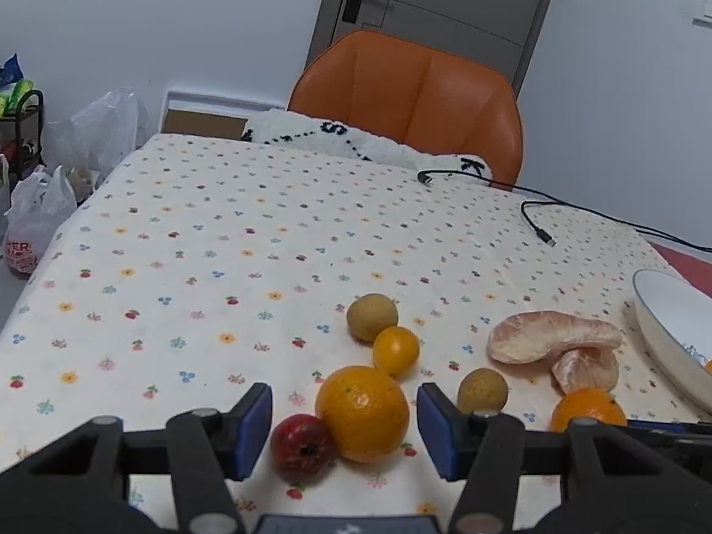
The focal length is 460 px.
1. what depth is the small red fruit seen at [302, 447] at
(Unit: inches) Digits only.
6.4
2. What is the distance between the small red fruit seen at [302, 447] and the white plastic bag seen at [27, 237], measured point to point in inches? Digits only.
54.3
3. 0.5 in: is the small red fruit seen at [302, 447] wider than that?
Yes.
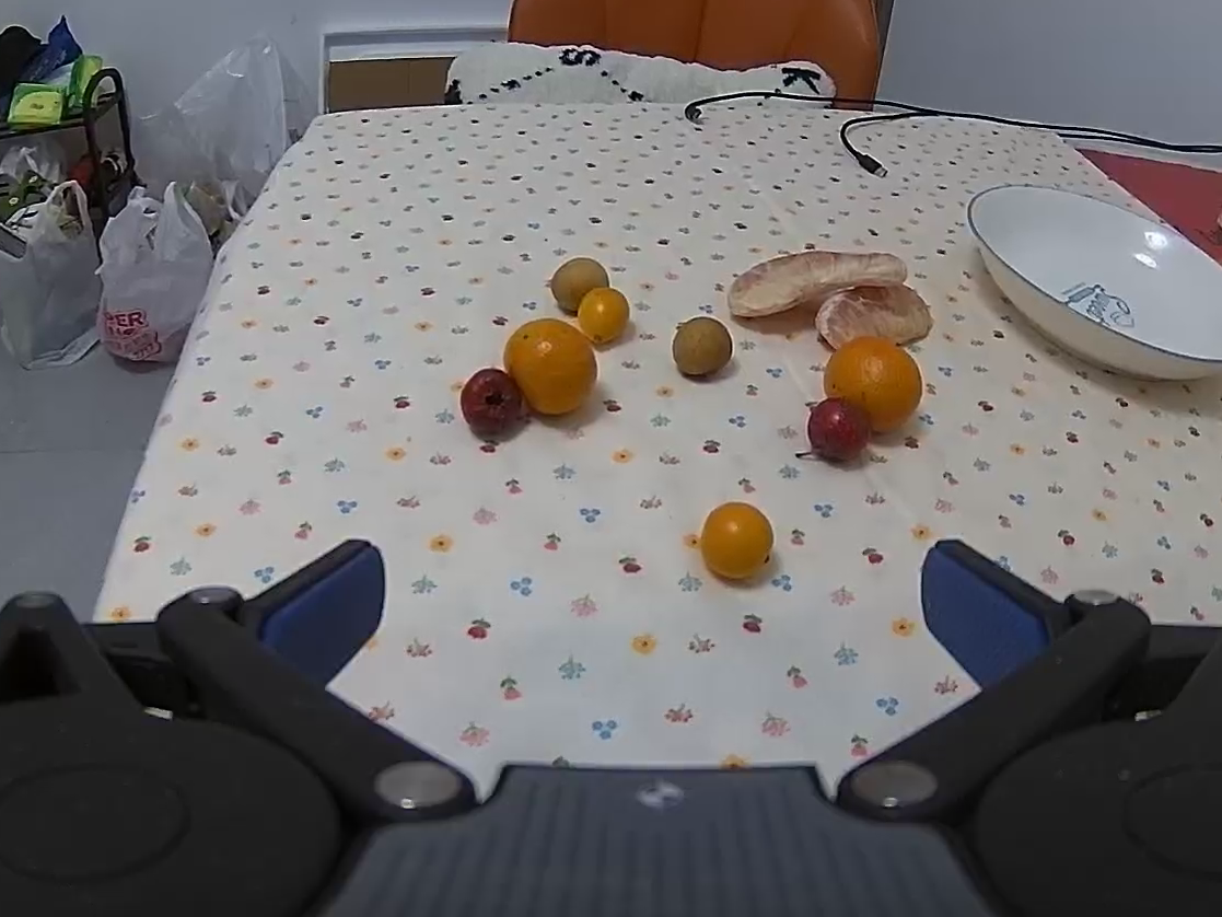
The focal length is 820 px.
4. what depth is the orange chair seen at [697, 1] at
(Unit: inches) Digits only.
40.8
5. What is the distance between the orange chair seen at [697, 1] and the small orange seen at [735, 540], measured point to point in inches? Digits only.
37.1
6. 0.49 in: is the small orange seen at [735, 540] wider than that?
Yes.
